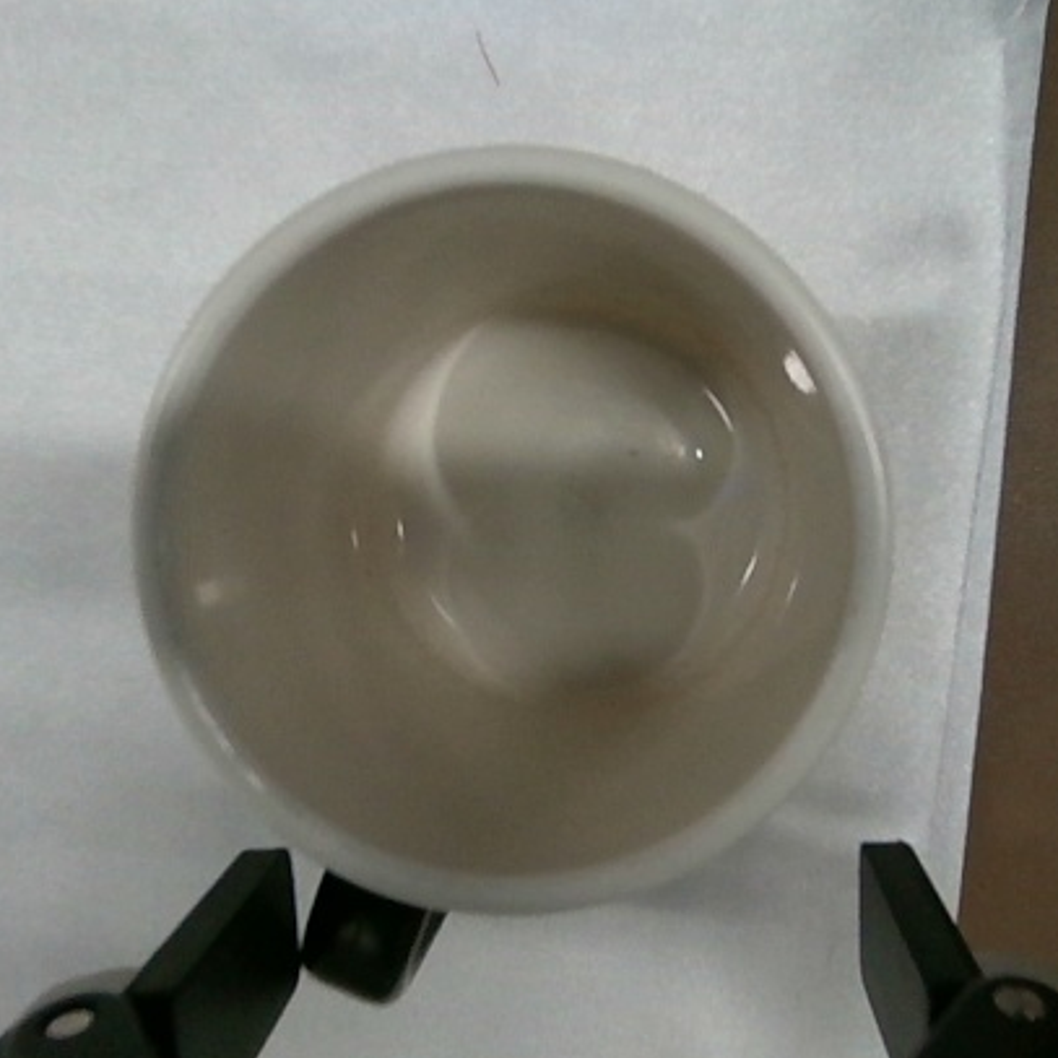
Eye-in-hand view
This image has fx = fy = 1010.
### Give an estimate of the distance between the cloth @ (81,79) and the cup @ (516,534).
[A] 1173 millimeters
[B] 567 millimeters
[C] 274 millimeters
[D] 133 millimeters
D

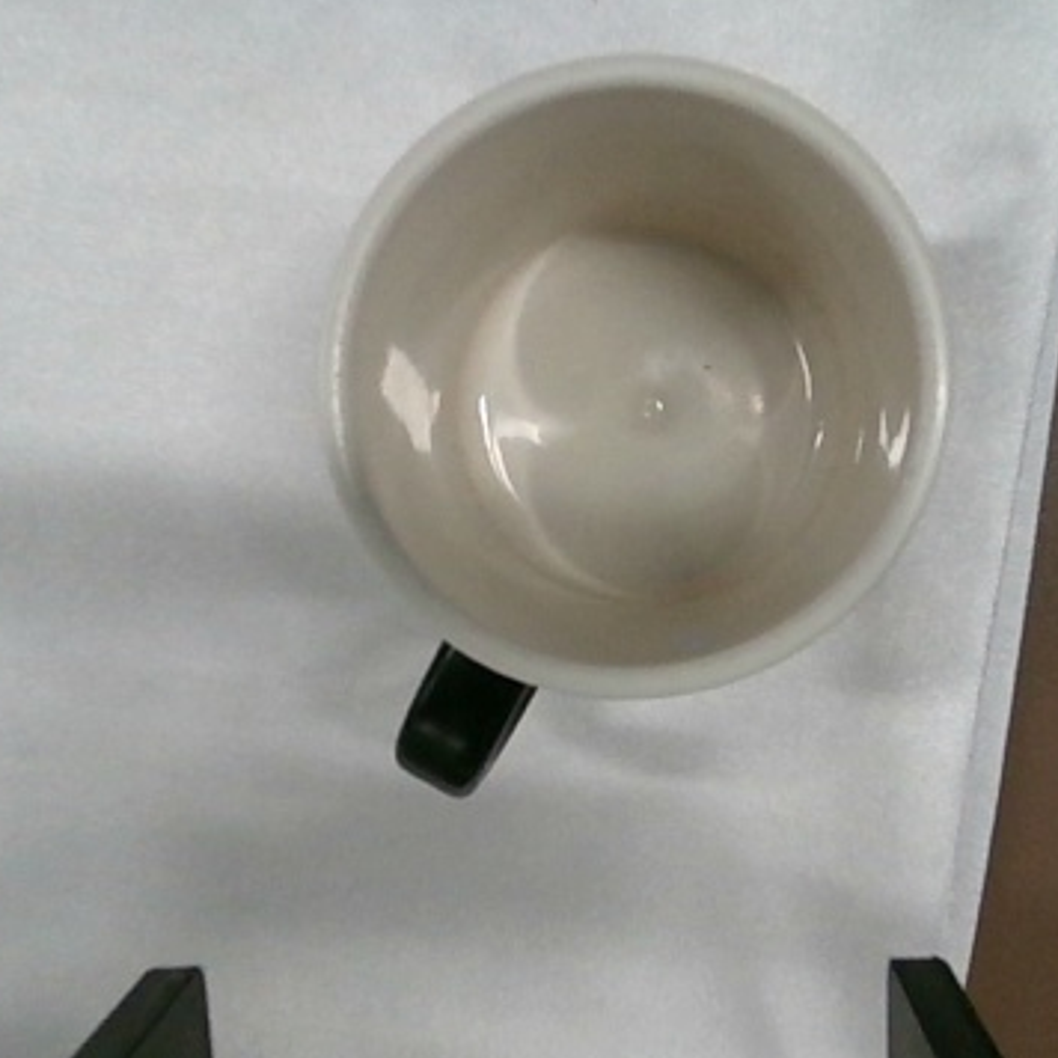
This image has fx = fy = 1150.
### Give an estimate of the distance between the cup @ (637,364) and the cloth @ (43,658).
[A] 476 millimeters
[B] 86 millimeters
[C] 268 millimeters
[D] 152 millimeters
D

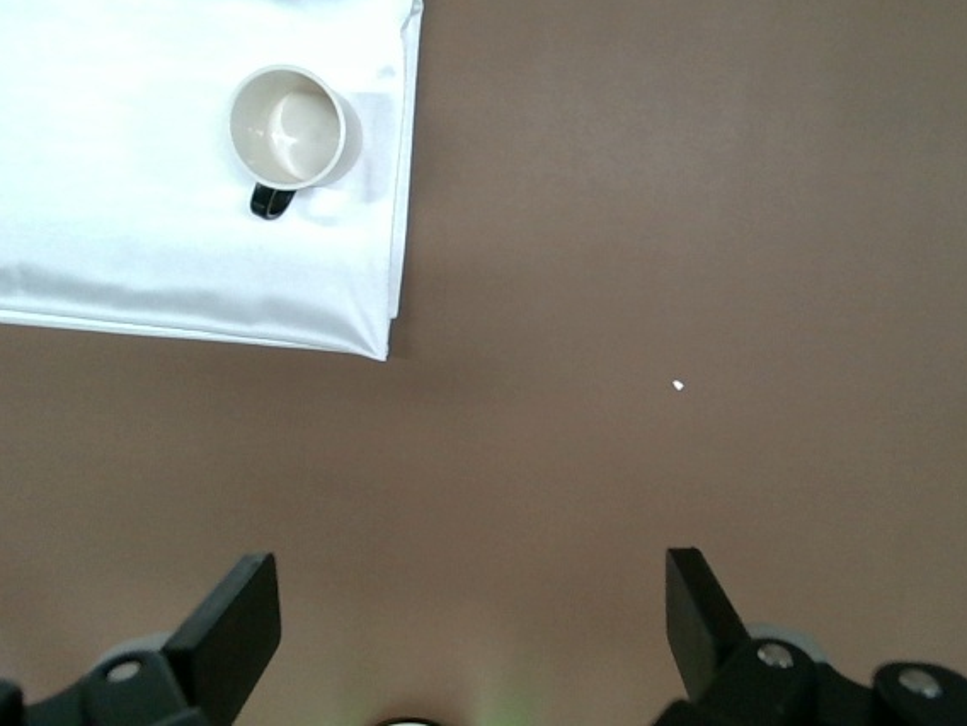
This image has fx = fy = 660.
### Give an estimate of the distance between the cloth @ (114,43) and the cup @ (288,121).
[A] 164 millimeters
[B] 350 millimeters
A

